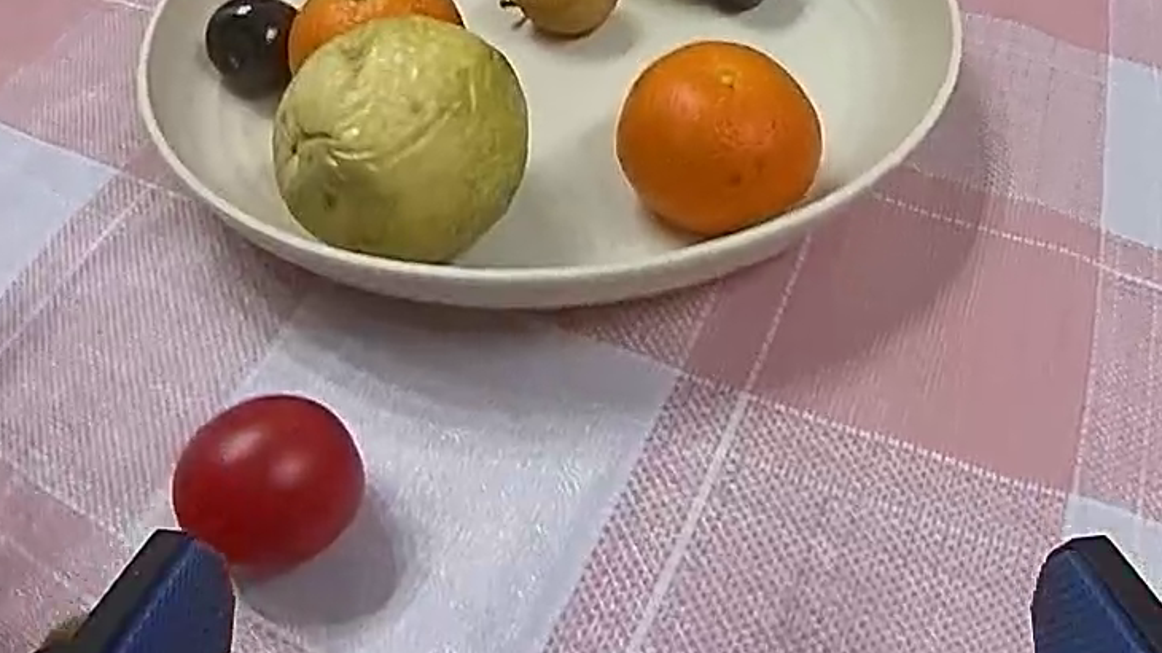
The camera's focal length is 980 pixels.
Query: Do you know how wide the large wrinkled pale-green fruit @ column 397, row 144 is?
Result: roughly 1.8 inches
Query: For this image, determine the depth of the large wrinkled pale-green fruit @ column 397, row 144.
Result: The large wrinkled pale-green fruit @ column 397, row 144 sits about 6.2 inches away.
